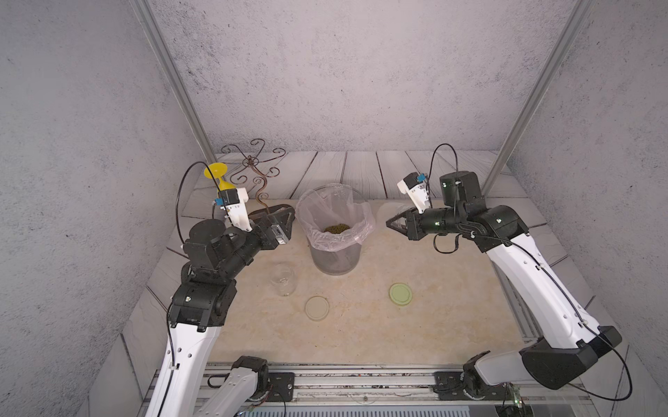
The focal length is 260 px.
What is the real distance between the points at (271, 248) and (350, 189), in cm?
43.3
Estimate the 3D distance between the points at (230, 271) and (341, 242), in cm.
34.6
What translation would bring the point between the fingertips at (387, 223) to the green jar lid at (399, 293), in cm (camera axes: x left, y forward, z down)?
-8.9, 25.7, 25.1
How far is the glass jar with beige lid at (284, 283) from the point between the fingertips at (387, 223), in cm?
41.5
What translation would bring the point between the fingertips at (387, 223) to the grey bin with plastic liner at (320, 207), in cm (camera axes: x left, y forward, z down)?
19.2, 26.4, -5.4
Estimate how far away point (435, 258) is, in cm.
103.4
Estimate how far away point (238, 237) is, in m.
0.53
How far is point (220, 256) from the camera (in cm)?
44.6
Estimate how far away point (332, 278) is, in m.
0.97
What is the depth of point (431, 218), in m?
0.57
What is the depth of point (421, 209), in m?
0.58
